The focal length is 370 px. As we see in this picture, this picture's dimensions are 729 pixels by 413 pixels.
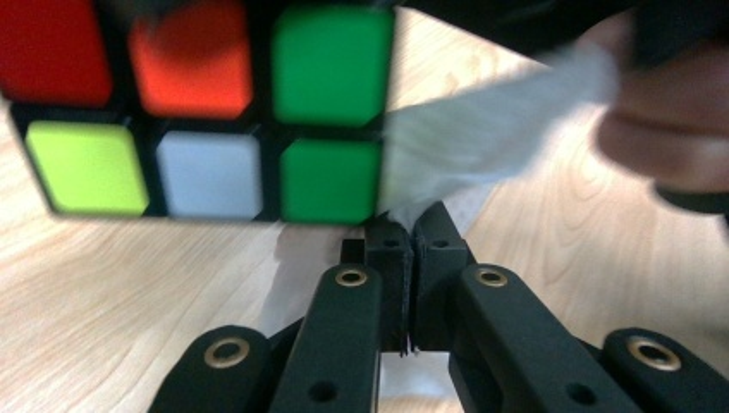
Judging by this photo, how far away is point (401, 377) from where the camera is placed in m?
0.15

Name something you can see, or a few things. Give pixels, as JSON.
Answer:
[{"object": "white wipe", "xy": [489, 129]}]

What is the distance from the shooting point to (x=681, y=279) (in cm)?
20.5

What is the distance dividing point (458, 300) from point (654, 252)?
0.21m

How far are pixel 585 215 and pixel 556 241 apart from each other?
0.115 ft

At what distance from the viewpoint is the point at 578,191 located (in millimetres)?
240

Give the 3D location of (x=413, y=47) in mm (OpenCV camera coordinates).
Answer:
(44, -145, 338)

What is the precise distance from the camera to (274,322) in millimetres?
155

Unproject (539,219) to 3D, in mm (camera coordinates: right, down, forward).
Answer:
(102, 7, 219)

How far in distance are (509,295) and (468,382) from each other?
18 mm

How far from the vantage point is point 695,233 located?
231 millimetres

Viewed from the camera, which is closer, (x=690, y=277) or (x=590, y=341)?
(x=590, y=341)

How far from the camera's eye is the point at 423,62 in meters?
0.32

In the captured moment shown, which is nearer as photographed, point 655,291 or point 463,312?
point 463,312

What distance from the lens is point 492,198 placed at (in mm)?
225

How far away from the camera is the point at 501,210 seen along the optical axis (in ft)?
0.72

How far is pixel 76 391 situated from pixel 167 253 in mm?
59

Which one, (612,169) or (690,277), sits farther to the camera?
(612,169)
